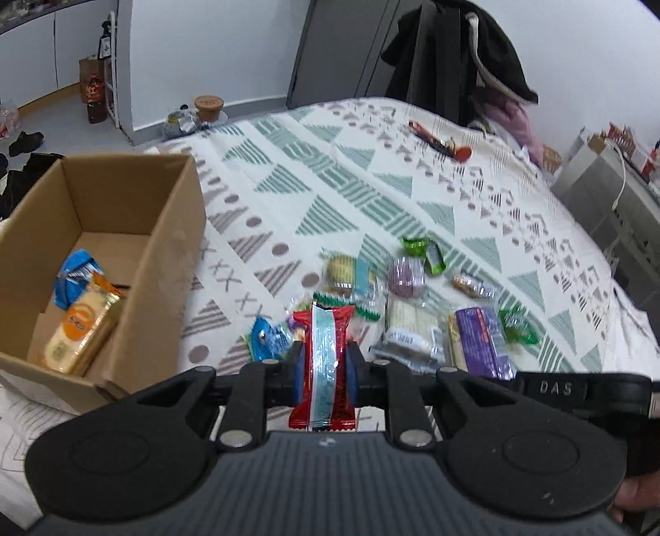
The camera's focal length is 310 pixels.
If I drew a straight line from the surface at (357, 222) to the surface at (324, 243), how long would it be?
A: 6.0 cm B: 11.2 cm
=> A
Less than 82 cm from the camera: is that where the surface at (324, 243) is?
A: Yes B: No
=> A
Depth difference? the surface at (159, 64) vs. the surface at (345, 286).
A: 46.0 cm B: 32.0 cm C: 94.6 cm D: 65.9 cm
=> D
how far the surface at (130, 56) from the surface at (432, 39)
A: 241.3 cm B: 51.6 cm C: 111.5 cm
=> C
